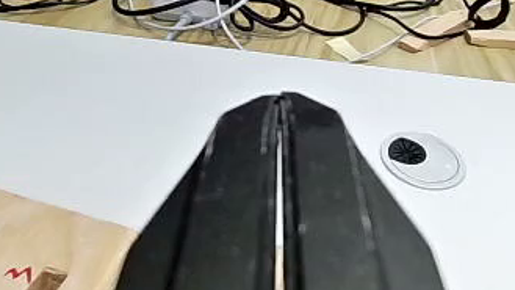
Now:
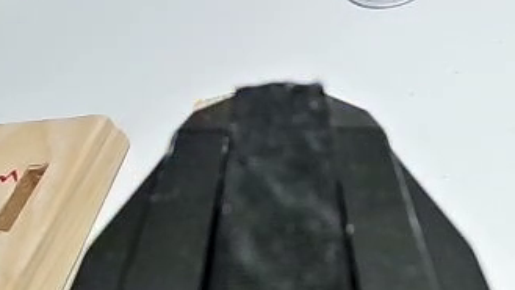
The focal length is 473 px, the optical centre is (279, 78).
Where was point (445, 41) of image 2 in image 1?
[475, 248]
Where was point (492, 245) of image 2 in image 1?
out of view
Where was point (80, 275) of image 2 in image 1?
on the gripper
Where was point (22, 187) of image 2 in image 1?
out of view
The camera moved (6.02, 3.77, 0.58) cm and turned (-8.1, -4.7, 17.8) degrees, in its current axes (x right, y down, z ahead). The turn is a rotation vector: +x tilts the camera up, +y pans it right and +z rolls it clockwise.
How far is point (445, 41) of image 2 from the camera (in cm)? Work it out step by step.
In image 1: (475, 248)
Lens distortion: small
Corrected for the turn = (475, 248) rotated by (8.1, 4.7, -17.8) degrees = (548, 109)
Disparity in x = 548 − 445 = 103 px
Pixels from centre = 548 − 279 = 269 px
Depth = (focal length × move right − pixels from centre × move ahead) ÷ disparity = (473 × 6.02 − 269 × 0.58) ÷ 103 = (2847.46 − 156.02) ÷ 103 = 2691.44 ÷ 103 = 26.1 cm
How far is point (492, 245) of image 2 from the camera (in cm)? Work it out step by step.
In image 1: out of view, so can't triangulate
Depth by eye ≈ 17.7 cm
